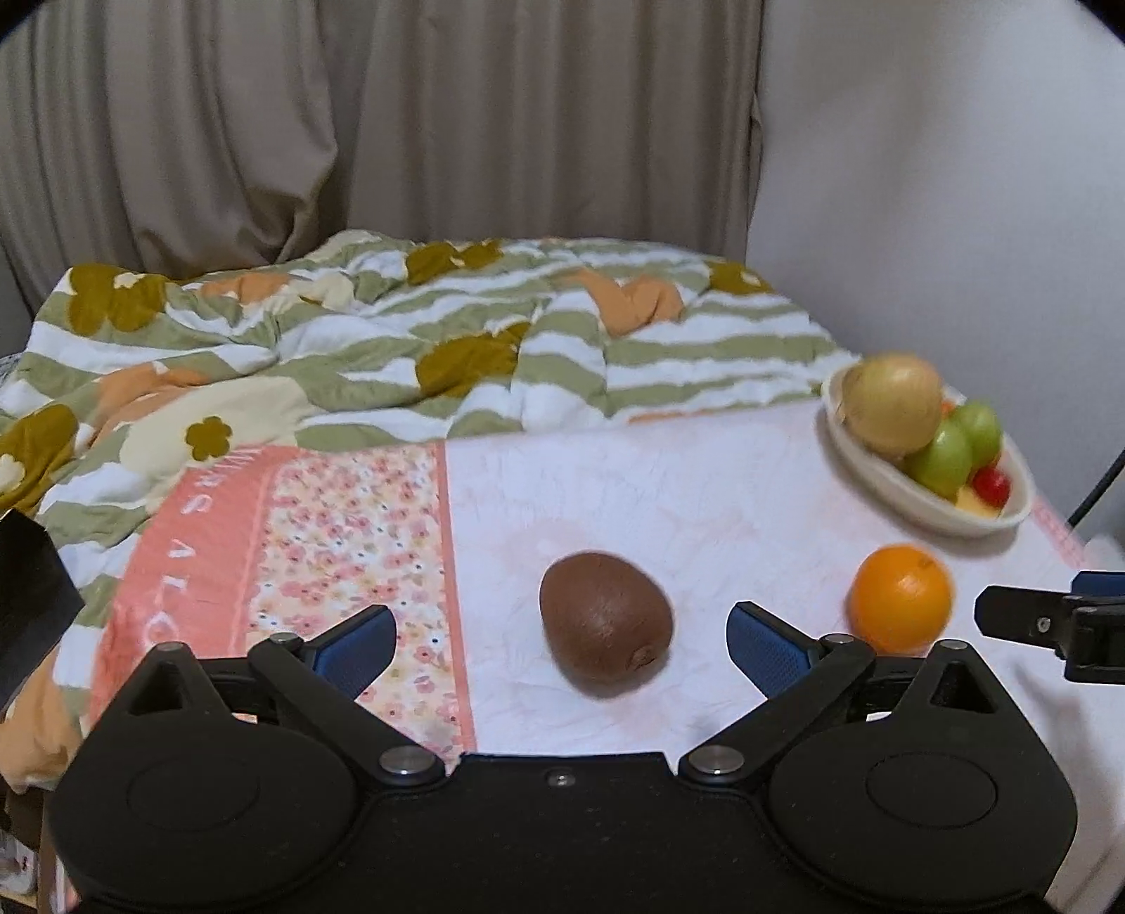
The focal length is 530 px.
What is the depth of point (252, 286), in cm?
83.9
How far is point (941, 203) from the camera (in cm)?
68.1
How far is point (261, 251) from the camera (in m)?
1.072
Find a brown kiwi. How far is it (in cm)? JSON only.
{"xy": [607, 616], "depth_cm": 20.1}
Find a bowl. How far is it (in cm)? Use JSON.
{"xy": [915, 503], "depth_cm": 27.8}
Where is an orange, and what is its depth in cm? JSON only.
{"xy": [900, 601], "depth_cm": 20.9}
